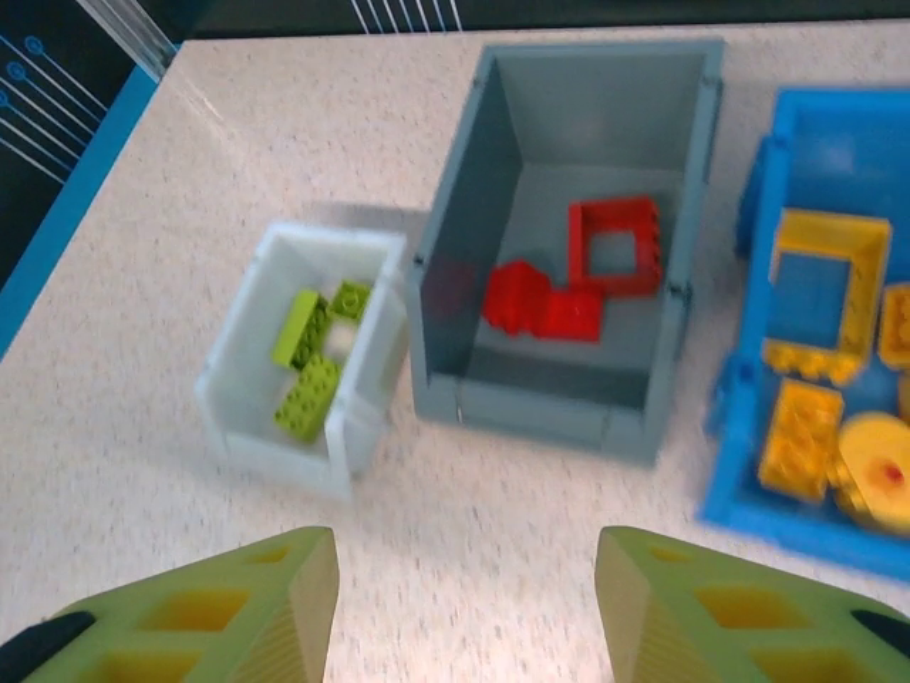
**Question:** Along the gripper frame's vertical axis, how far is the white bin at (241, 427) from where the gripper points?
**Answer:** 0.170 metres down

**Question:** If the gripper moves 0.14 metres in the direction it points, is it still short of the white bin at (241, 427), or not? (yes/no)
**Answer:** yes

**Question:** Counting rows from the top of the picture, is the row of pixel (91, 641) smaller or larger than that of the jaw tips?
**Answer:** larger

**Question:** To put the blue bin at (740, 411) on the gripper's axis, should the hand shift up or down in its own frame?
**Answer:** down

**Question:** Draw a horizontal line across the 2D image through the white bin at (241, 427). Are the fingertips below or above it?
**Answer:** below

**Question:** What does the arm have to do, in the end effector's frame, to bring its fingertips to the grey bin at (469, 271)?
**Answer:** 0.006 metres right, 0.052 metres down and 0.304 metres forward

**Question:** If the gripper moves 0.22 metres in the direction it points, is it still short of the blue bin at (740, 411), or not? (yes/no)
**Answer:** no

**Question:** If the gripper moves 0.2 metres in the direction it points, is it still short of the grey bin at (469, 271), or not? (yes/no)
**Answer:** yes

